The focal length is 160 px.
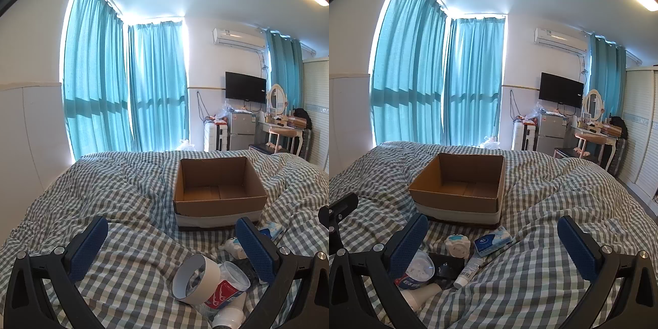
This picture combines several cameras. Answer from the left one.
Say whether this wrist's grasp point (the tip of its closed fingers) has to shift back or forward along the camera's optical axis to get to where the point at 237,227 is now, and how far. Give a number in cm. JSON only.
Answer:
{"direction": "back", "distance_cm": 3.4}

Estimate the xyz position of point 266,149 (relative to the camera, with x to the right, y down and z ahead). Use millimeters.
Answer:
(1211, -204, 1562)

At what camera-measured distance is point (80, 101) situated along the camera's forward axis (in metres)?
1.077

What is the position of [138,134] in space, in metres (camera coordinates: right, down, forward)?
(-0.418, -0.493, 2.503)

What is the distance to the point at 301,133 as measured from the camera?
172.9cm

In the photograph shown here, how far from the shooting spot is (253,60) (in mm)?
1814

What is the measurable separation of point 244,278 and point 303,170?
53.5 cm

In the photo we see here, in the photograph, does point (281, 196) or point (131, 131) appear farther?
point (131, 131)

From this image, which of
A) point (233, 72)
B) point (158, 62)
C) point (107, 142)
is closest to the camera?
point (107, 142)

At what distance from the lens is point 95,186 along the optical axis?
45.3cm

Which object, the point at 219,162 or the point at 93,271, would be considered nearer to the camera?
the point at 93,271

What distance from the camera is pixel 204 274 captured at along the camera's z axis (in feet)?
0.512

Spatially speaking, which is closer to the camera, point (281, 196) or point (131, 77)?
point (281, 196)

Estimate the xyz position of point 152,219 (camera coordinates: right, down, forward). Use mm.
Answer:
(-32, 138, 377)

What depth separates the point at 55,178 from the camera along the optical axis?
0.728 meters

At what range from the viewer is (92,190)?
0.436 metres

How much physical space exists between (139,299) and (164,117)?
2481 mm

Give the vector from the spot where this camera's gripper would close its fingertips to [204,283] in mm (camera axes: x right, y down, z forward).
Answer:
(43, 105, 19)

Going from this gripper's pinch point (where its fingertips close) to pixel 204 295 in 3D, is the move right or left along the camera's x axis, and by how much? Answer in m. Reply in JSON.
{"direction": "right", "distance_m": 0.043}

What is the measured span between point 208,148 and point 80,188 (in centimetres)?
183.8

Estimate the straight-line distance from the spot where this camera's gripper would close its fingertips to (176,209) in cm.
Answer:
21.1

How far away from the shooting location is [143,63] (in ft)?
6.900

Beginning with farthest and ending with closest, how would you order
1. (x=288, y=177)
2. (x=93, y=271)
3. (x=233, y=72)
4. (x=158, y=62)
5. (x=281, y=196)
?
(x=158, y=62), (x=233, y=72), (x=288, y=177), (x=281, y=196), (x=93, y=271)

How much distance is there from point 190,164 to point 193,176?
44 mm

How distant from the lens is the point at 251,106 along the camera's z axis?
6.921 ft

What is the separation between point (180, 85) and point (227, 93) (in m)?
0.728

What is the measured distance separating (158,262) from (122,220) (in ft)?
0.419
